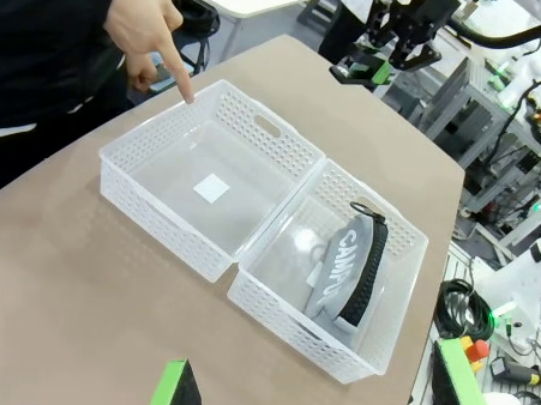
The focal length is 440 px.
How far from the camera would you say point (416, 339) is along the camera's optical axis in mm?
626

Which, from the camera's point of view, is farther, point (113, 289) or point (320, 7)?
point (320, 7)

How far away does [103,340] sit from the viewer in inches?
16.79

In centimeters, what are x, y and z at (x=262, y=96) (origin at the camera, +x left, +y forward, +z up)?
(1.7, 85.2, 21.2)

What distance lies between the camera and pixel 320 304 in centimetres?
53.5

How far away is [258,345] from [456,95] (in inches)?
87.17

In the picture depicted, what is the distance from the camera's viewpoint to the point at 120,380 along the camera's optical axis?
0.407 m

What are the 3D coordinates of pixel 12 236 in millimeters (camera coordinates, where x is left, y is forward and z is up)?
(303, 450, -35)

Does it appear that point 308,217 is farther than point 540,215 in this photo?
No

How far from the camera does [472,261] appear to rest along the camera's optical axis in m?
1.048

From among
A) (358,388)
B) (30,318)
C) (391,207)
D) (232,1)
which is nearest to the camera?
(30,318)

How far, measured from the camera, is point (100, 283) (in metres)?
0.467

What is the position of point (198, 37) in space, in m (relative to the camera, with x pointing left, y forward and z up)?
(0.325, 1.874, 0.755)

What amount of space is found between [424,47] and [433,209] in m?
0.405

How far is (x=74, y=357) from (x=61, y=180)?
9.48 inches

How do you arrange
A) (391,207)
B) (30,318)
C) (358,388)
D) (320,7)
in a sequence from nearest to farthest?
(30,318), (358,388), (391,207), (320,7)

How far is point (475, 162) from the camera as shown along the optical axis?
264.8 centimetres

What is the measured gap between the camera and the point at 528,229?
8.087 ft

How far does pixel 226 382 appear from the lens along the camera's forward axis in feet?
1.499

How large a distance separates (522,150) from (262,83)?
224.5 centimetres

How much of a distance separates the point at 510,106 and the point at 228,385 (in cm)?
241.7

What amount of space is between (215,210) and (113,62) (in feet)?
1.058

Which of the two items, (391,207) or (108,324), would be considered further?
(391,207)
